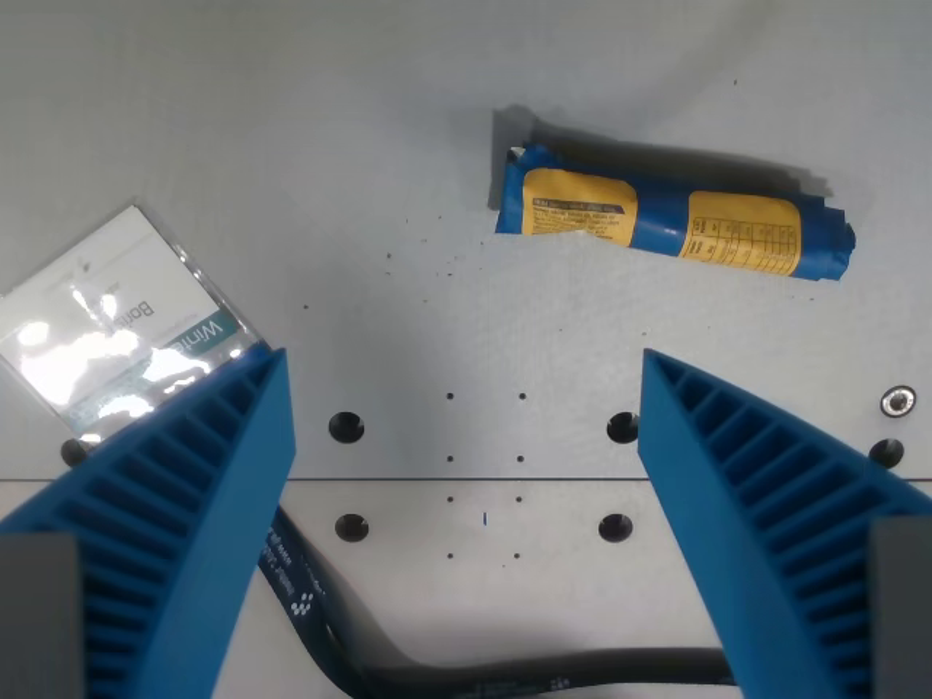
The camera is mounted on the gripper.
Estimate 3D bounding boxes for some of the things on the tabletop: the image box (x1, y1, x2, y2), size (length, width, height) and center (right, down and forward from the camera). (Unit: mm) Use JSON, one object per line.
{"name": "blue and yellow roll", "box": [497, 144, 855, 280], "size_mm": [152, 36, 35], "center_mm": [92, -60, 388]}

